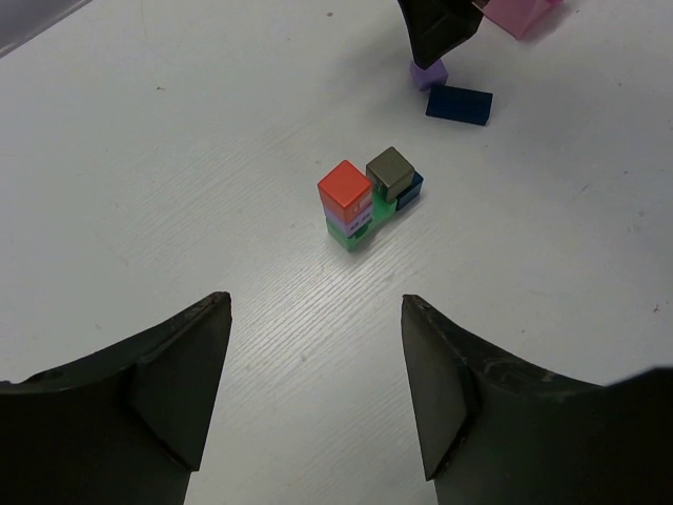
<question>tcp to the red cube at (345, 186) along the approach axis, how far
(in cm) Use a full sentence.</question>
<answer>For the fingertips to be even with the red cube at (345, 186), the arm must advance 14.7 centimetres.</answer>
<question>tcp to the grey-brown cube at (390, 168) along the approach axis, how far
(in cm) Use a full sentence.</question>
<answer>For the fingertips to be even with the grey-brown cube at (390, 168), the arm must advance 18.6 centimetres.</answer>
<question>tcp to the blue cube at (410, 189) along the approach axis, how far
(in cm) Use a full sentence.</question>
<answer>For the fingertips to be even with the blue cube at (410, 189), the arm must advance 19.2 centimetres.</answer>
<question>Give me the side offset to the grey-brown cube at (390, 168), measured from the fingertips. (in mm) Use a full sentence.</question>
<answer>The TCP must translate sideways to align with the grey-brown cube at (390, 168), by 54 millimetres to the right.</answer>
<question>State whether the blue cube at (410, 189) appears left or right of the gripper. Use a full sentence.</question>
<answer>With the gripper as reference, the blue cube at (410, 189) sits to the right.</answer>
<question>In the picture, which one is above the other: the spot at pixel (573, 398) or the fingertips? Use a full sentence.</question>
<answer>In the picture, the fingertips are above the spot at pixel (573, 398).</answer>
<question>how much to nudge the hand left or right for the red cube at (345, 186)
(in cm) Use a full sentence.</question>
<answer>The TCP must translate sideways to align with the red cube at (345, 186), by 1.6 centimetres to the right.</answer>
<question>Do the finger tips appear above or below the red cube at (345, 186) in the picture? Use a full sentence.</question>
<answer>The finger tips appear below the red cube at (345, 186) in the picture.</answer>
